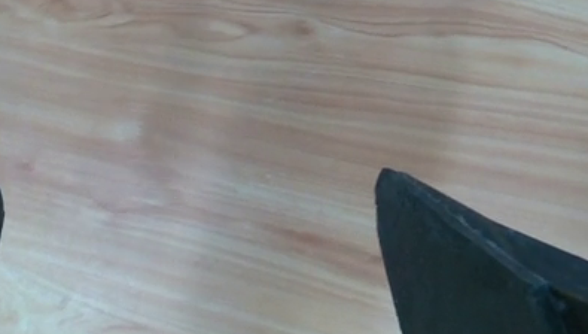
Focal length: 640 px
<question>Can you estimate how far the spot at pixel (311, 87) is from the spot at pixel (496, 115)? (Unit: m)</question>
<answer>Roughly 0.093 metres</answer>
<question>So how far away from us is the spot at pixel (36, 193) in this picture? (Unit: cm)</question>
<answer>Roughly 36.7 centimetres</answer>
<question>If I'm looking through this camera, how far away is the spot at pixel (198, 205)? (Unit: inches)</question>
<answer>Roughly 14.0 inches</answer>
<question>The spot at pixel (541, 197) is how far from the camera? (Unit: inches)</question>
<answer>Roughly 13.3 inches</answer>
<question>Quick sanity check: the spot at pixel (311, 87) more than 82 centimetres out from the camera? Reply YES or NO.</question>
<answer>NO</answer>
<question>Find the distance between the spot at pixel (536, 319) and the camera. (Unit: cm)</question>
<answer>Roughly 8.7 centimetres</answer>
